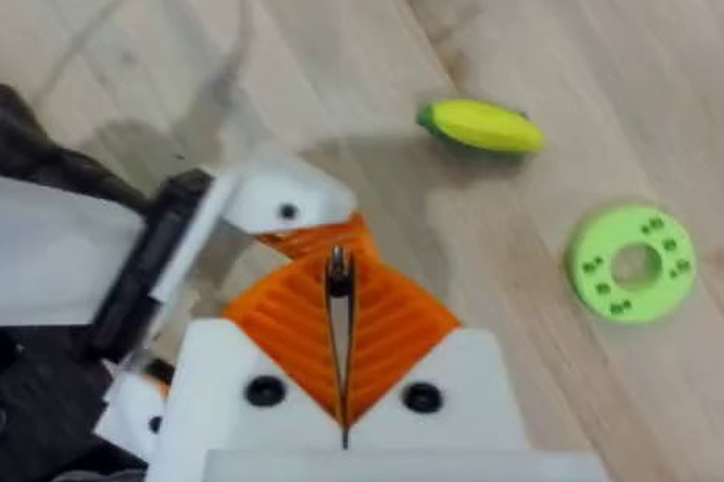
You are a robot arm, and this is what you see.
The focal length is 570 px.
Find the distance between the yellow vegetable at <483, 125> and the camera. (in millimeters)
The yellow vegetable at <483, 125> sits about 407 millimeters away.
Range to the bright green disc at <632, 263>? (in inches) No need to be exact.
Close to 18 inches.
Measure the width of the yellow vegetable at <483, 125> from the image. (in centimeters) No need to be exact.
Something like 4 centimeters.
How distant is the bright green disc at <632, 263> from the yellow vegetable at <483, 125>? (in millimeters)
Approximately 165 millimeters.
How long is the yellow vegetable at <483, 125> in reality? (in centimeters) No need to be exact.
9 centimeters end to end.
